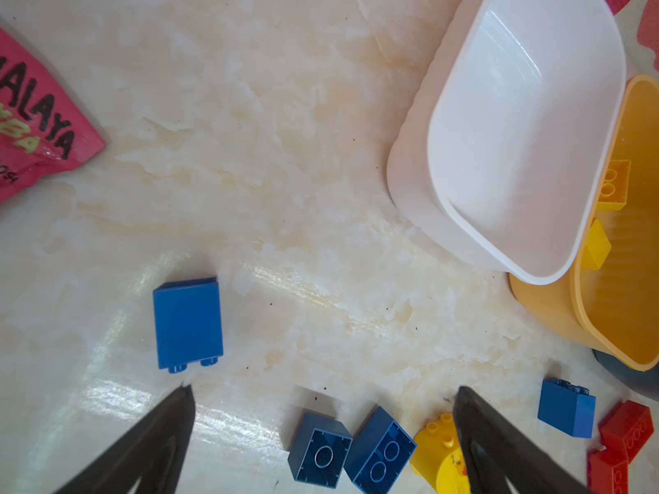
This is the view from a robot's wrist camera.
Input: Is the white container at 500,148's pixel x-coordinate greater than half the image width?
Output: yes
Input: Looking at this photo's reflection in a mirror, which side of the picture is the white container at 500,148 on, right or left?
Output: left
